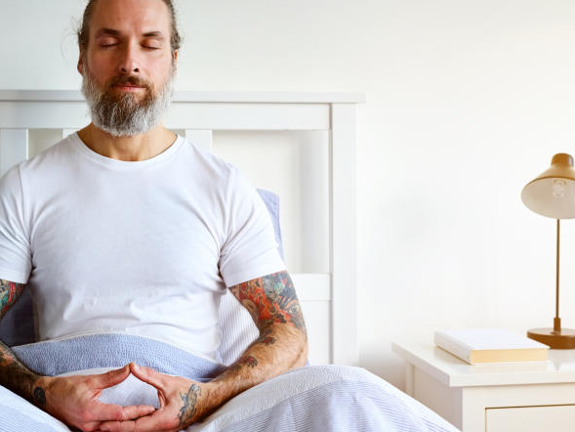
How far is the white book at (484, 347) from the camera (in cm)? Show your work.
Endpoints: (436, 347), (548, 347)
True size ≈ 22.3 cm
Apparent size = 548 − 436 = 112 px
Focal length ≈ 660 px
Depth = focal length × true size ÷ apparent size = 660 × 22.3 ÷ 112 = 131.4 cm
